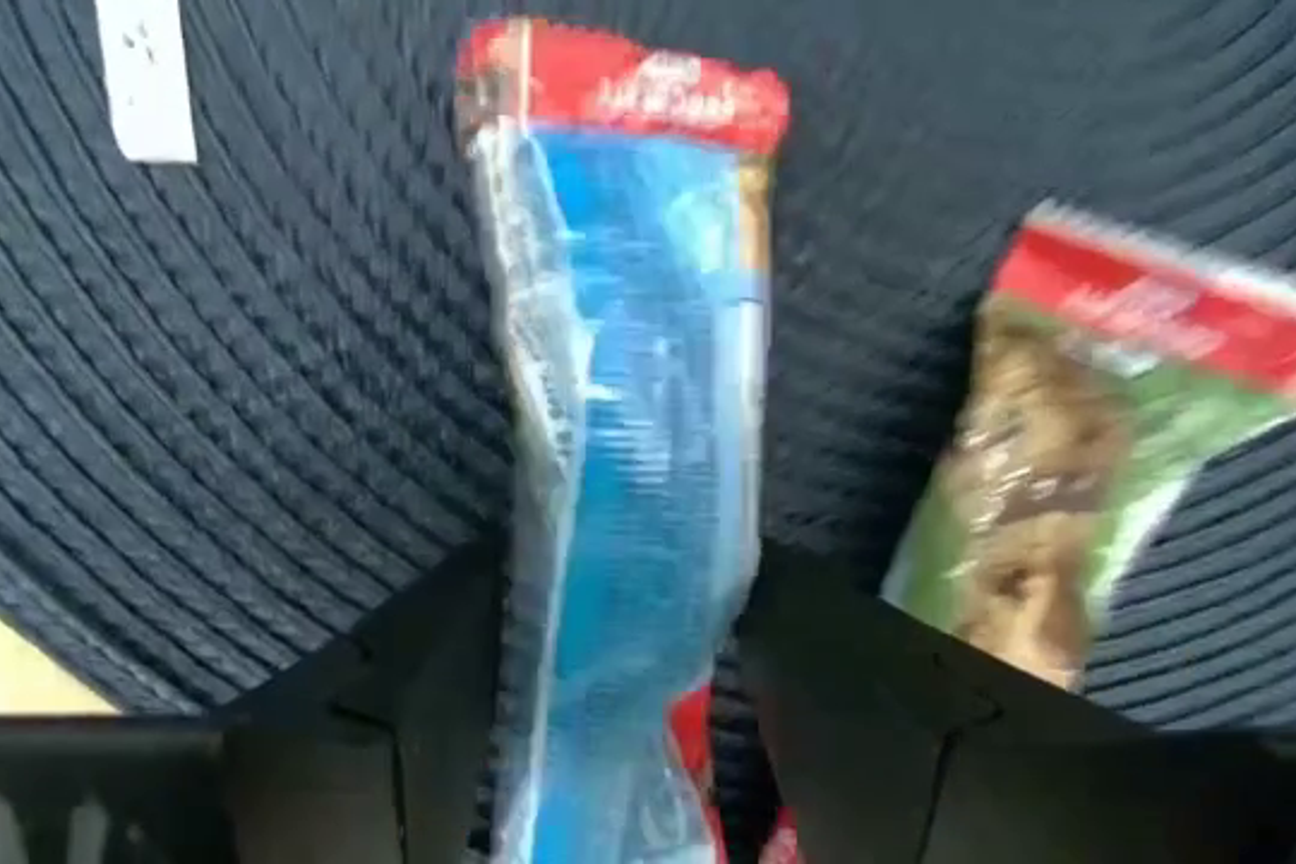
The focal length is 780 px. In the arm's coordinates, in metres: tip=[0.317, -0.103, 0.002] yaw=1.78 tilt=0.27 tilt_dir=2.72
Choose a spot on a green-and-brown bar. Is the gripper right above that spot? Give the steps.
Green-and-brown bar: at (1078, 457)
Spot straight below the gripper: (624, 575)
Offset right in the image ~ 0.060 m
Offset up in the image ~ 0.017 m
Image right, in the arm's axes = (cos(yaw), sin(yaw)) = (cos(1.78), sin(1.78)) = (-0.208, 0.978)
Image up, in the arm's axes = (-sin(yaw), cos(yaw)) = (-0.978, -0.208)
Move = offset right * image right + offset up * image up = 0.060 * (-0.208, 0.978) + 0.017 * (-0.978, -0.208) = (-0.029, 0.055) m
Target = tip + move = (0.317, -0.103) + (-0.029, 0.055) = (0.288, -0.048) m
Distance to move = sqrt((-0.029)**2 + 0.055**2) = 0.062 m
Lined up (within 0.02 m)? 0.062 >= 0.02, so no
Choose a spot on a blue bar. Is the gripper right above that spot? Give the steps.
Blue bar: at (634, 411)
Spot straight below the gripper: (624, 575)
Offset right in the image ~ -0.004 m
Offset up in the image ~ 0.025 m
Image right, in the arm's axes = (cos(yaw), sin(yaw)) = (cos(1.78), sin(1.78)) = (-0.208, 0.978)
Image up, in the arm's axes = (-sin(yaw), cos(yaw)) = (-0.978, -0.208)
Move = offset right * image right + offset up * image up = -0.004 * (-0.208, 0.978) + 0.025 * (-0.978, -0.208) = (-0.024, -0.009) m
Target = tip + move = (0.317, -0.103) + (-0.024, -0.009) = (0.293, -0.112) m
Distance to move = sqrt((-0.024)**2 + (-0.009)**2) = 0.026 m
Lined up (within 0.02 m)? 0.026 >= 0.02, so no
